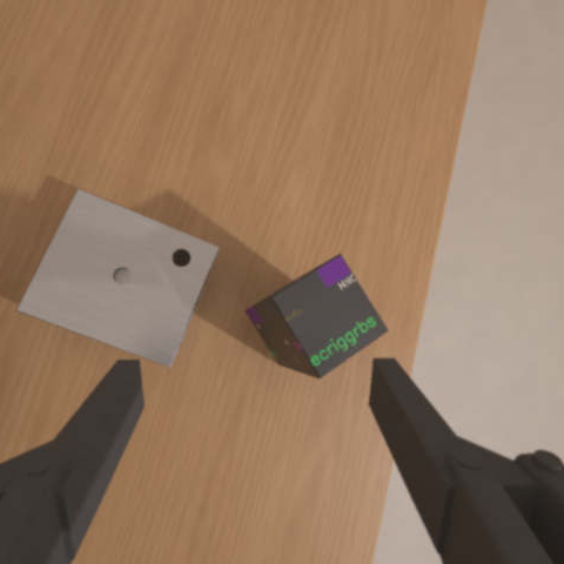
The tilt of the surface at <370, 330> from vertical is 90 degrees.
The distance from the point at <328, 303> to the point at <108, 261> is 11 cm.
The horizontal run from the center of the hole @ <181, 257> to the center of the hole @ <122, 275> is 3 cm.
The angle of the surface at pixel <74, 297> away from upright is 90 degrees.
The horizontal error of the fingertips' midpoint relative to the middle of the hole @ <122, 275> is 7 cm.
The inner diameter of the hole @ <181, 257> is 1 cm.
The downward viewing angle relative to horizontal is 75 degrees.
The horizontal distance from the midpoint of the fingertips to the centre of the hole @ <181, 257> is 6 cm.
